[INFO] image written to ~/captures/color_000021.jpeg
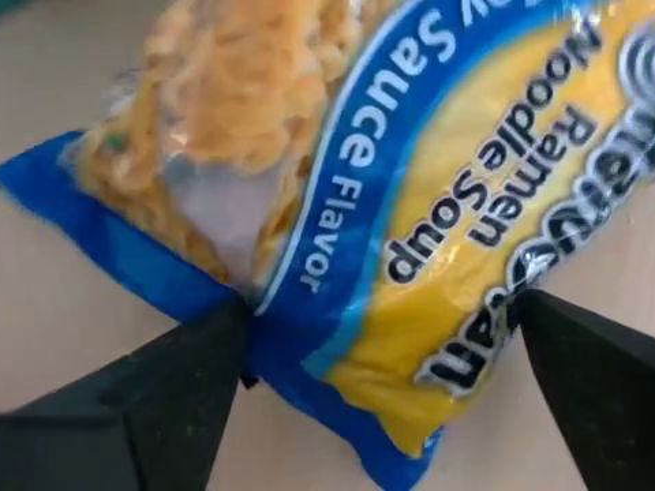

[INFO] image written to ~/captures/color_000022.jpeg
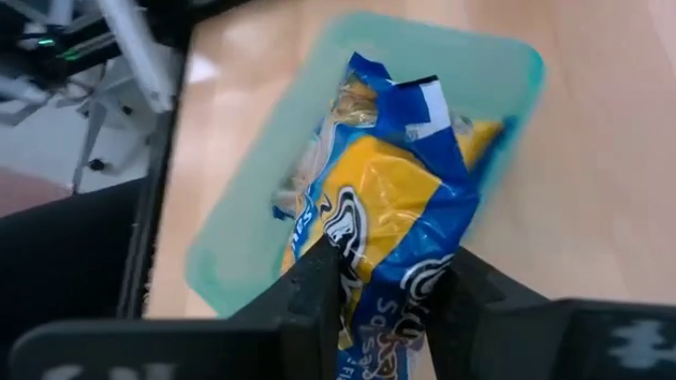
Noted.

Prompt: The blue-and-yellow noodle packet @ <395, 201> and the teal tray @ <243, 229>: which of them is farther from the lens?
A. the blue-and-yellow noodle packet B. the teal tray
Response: B.

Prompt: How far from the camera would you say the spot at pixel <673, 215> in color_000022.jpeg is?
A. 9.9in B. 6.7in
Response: B.

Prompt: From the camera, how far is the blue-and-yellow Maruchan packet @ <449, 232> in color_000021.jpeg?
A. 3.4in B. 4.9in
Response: A.

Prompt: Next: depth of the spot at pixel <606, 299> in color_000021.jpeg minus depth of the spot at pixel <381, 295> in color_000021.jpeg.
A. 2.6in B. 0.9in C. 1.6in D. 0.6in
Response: C.

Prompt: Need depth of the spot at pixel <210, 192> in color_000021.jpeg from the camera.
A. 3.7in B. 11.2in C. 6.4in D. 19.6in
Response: A.

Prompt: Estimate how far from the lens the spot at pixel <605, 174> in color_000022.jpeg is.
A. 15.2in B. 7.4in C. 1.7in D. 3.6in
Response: B.

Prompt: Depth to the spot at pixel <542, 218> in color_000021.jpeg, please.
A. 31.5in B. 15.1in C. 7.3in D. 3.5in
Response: D.

